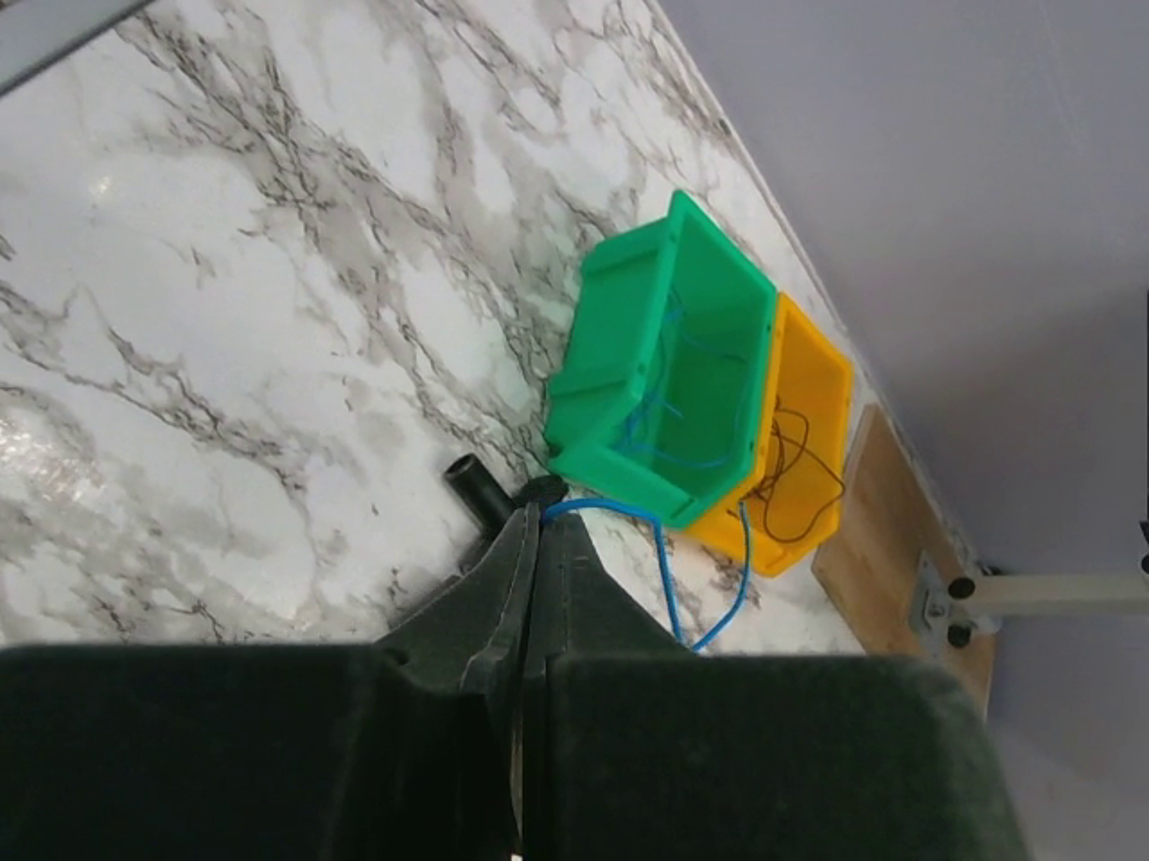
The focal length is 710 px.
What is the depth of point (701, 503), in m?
0.458
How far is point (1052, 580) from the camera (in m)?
0.680
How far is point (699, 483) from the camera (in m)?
0.462
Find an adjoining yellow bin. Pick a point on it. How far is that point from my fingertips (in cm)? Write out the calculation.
Where the fingertips would meet: pixel (549, 527), depth ≈ 14.9 cm
Adjoining yellow bin: pixel (792, 492), depth ≈ 55.1 cm
Ahead = object depth − fingertip depth = 55.1 − 14.9 = 40.2 cm
Right of the fingertips ≈ 17.4 cm
Down from the fingertips ≈ 2.3 cm
Total distance = √(ahead² + right² + down²) = √(40.2² + 17.4² + 2.3²) = 43.9 cm
